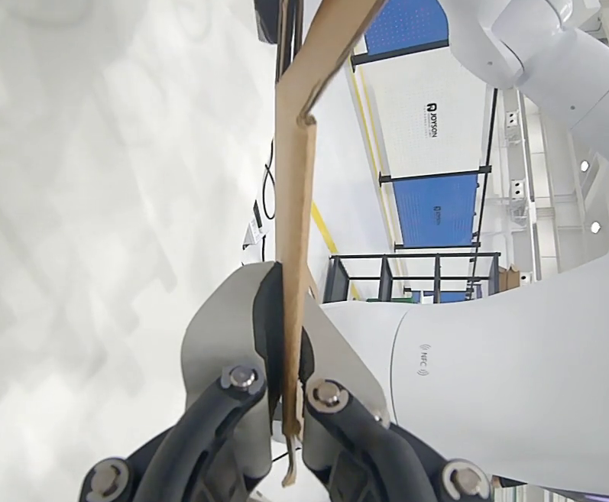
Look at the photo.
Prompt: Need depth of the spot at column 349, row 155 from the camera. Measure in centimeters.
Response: About 309.6 centimeters.

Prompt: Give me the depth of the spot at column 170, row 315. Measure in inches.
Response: Approximately 12.1 inches.

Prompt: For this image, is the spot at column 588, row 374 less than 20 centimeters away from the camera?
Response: no

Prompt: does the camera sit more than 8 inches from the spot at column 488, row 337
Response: yes

